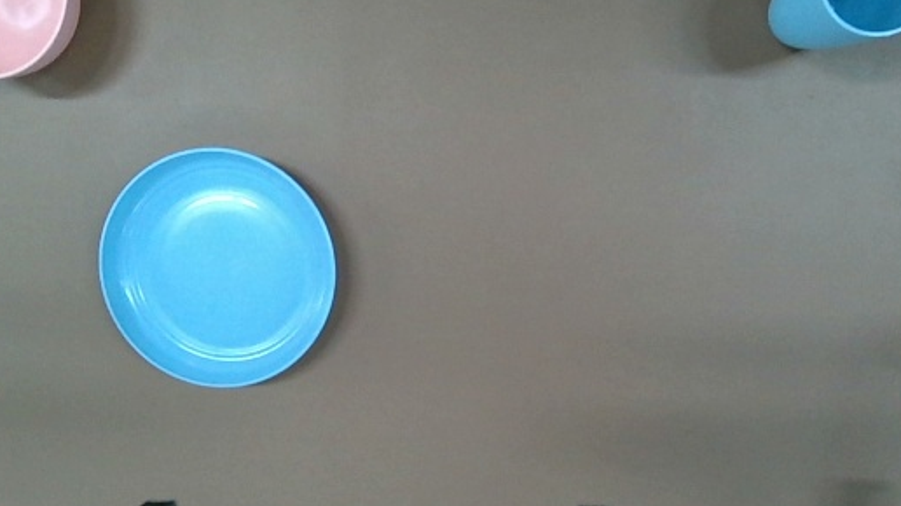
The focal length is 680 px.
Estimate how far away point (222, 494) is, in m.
0.605
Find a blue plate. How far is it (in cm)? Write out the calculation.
Pixel: (217, 266)
Edge pixels: (98, 267), (336, 267)
Apparent size = 336 - 98 = 238 px
True size ≈ 20.0 cm
Distance from the camera = focal length × true size / apparent size = 680 × 20.0 / 238 = 57.1 cm
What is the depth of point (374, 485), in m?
0.595
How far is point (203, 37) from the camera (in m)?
0.550
